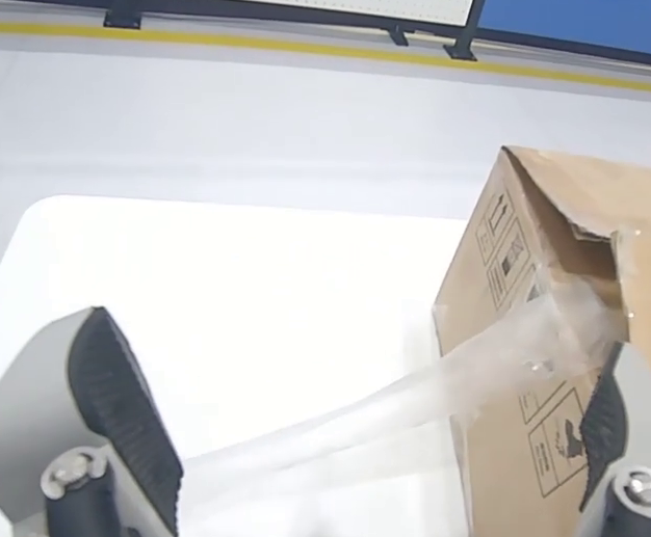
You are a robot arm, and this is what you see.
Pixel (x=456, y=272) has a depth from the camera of 37 centimetres.
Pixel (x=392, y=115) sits 189 centimetres from the camera.
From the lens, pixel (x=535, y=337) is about 23 centimetres away.
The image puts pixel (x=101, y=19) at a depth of 209 centimetres.
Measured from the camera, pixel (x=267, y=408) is 35 centimetres away.
